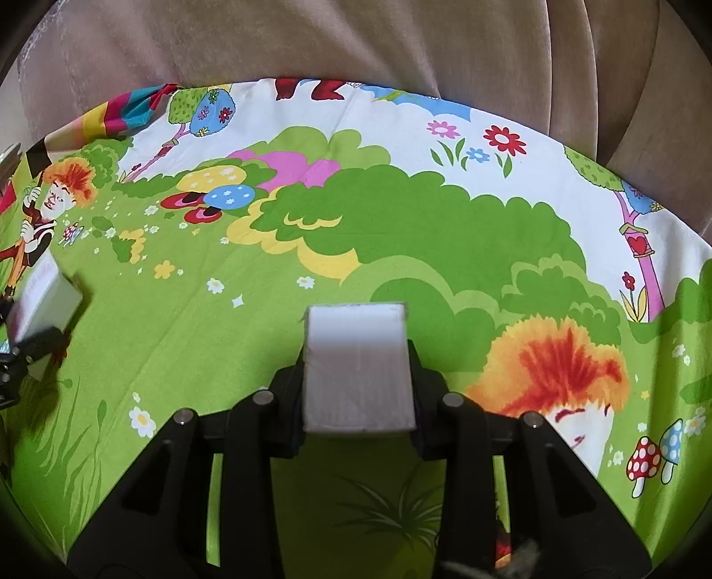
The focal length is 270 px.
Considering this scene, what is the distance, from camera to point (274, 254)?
16.8 centimetres

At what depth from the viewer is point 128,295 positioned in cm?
14.4

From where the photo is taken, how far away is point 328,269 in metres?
0.161

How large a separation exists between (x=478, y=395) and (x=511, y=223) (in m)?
0.128

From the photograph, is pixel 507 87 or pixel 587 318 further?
pixel 507 87

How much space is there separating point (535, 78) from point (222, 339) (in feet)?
1.064

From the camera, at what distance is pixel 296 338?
0.132 meters

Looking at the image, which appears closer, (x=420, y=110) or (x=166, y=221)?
(x=166, y=221)

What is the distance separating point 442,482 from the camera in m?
0.087

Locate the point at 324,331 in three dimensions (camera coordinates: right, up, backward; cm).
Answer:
(-1.1, -1.7, -8.7)

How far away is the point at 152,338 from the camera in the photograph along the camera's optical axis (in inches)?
4.94

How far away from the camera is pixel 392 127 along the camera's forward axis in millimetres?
237

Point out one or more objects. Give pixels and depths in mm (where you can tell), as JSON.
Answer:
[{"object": "white foam block", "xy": [358, 370], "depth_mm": 81}, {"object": "beige curtain", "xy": [356, 39]}]

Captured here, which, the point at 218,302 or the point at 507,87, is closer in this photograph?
the point at 218,302

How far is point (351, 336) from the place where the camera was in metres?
0.087

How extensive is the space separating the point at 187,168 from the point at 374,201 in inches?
9.33

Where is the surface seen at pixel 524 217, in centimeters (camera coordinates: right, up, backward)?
(12.7, 4.7, -17.8)

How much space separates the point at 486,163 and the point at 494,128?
5.5 centimetres
